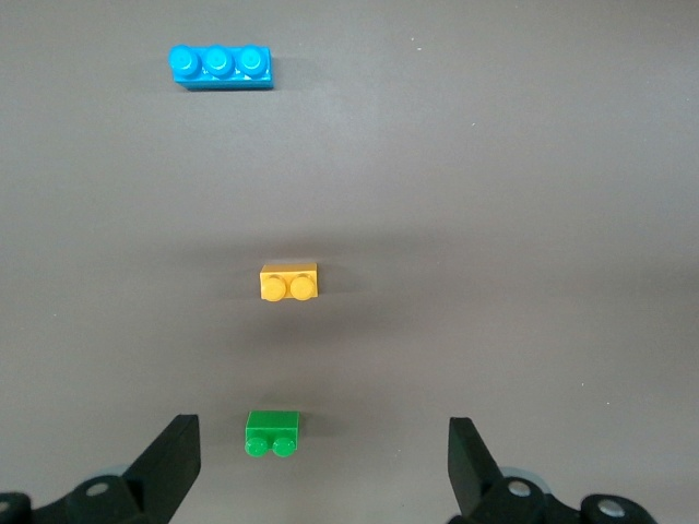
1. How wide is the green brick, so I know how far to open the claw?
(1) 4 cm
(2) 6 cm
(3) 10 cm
2
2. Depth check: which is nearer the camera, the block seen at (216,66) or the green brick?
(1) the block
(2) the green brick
1
